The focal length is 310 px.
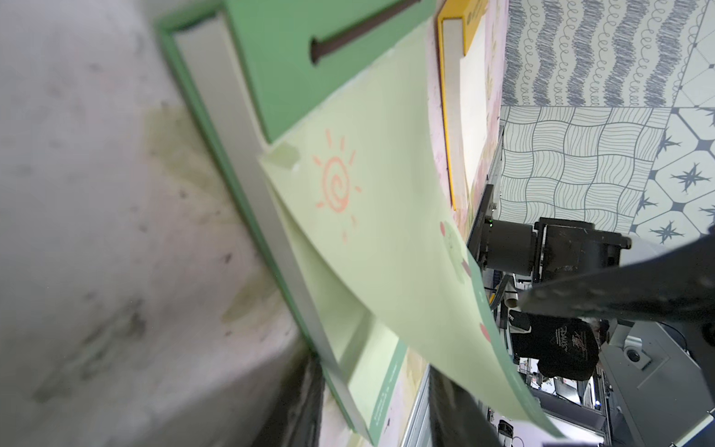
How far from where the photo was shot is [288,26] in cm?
4.8

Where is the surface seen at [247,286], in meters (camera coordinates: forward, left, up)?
(0.072, 0.025, -0.013)

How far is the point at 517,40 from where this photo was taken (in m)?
0.517

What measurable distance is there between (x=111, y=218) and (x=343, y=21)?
50 mm

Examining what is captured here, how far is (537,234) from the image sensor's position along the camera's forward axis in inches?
13.98

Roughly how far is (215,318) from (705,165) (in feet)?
2.526

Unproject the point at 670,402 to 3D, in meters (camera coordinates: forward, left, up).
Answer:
(0.638, -0.657, -0.350)

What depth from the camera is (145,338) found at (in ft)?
0.179

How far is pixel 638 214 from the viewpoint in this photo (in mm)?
583

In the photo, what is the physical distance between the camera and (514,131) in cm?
60.4

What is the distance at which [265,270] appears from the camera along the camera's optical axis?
7.6cm

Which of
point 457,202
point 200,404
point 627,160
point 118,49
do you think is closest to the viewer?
point 118,49

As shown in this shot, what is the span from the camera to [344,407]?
0.390 ft

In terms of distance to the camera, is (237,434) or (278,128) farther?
(237,434)

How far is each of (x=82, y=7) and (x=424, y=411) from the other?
29.2 cm

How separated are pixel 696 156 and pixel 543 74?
0.289m

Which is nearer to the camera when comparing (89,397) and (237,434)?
(89,397)

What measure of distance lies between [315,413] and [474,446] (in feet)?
0.148

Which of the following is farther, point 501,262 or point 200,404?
point 501,262

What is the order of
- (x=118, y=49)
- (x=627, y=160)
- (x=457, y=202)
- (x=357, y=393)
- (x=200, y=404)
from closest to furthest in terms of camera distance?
1. (x=118, y=49)
2. (x=200, y=404)
3. (x=357, y=393)
4. (x=457, y=202)
5. (x=627, y=160)

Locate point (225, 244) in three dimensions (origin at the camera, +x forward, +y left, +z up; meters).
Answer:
(0.065, 0.027, -0.004)

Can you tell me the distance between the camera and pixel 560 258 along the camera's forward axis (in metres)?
0.331

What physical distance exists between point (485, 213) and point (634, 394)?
2.245 feet
